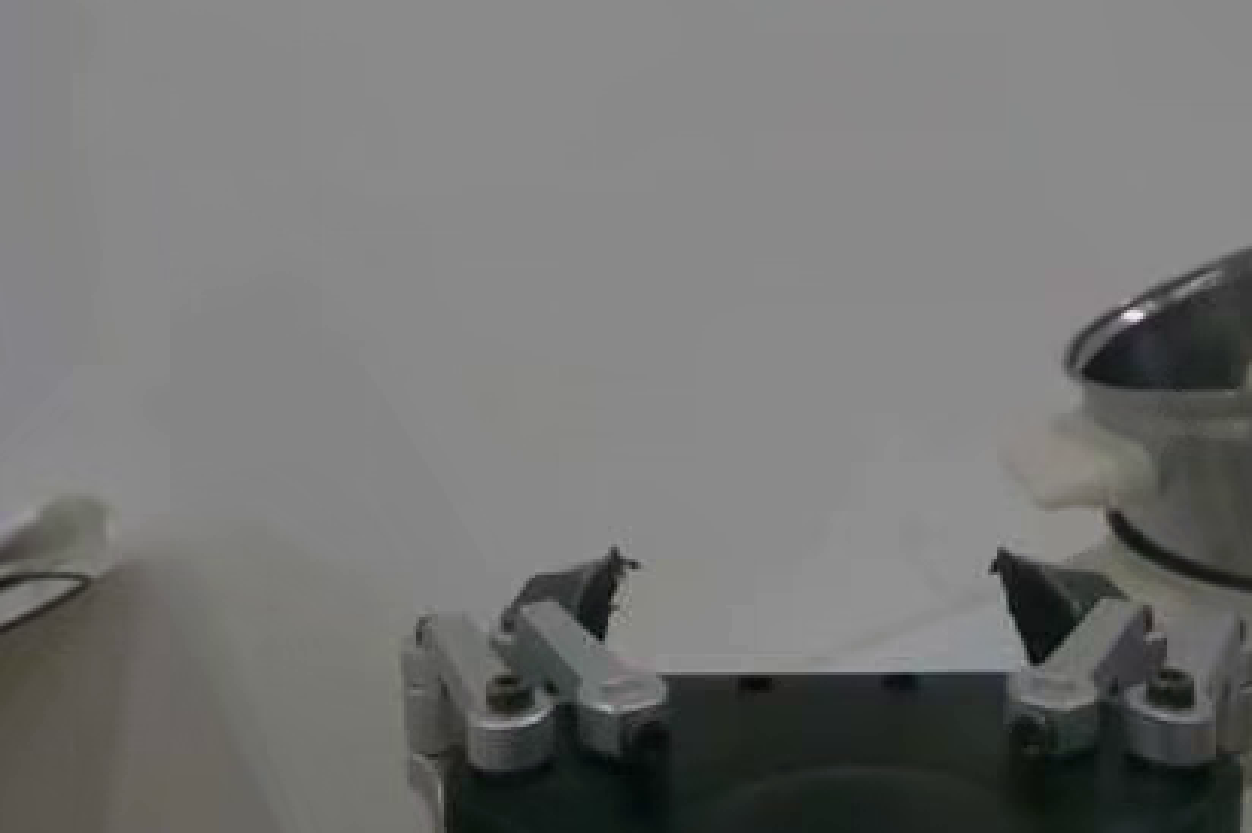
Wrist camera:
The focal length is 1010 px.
Operator: What width must the gripper clear to close on the handle?
Robot: 58 mm.
Operator: Checking: how far is the handle from my camera right now?
Robot: 391 mm.
